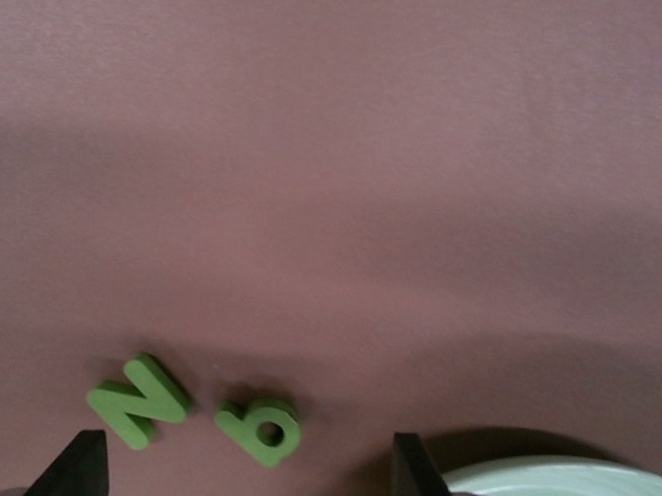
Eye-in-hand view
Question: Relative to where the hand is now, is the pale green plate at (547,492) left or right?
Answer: right

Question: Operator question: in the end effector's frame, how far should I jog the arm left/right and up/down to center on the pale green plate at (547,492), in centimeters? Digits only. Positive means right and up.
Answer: (11.7, -3.1)

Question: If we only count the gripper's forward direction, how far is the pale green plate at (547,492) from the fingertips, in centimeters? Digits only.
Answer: 3.8

